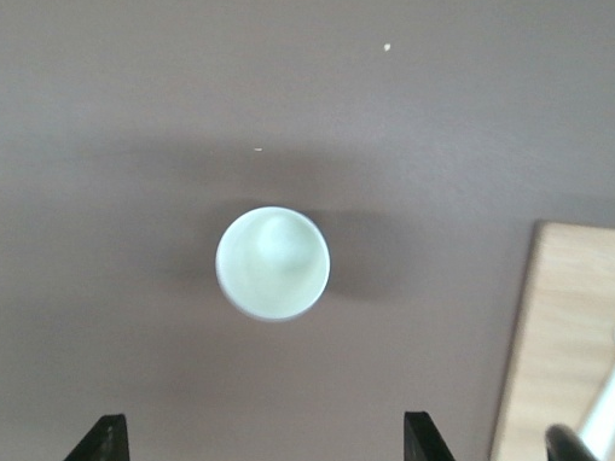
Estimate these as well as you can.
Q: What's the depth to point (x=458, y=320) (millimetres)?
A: 384 mm
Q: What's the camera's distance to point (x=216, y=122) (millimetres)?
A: 382 mm
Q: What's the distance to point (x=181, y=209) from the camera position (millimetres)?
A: 395 mm
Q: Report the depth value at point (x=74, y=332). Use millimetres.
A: 421 mm
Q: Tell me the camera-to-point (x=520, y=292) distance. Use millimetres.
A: 376 mm
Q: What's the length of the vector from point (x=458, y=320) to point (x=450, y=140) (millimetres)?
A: 145 mm
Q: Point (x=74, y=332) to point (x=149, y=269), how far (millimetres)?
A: 98 mm
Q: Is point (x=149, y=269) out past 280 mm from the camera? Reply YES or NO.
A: YES
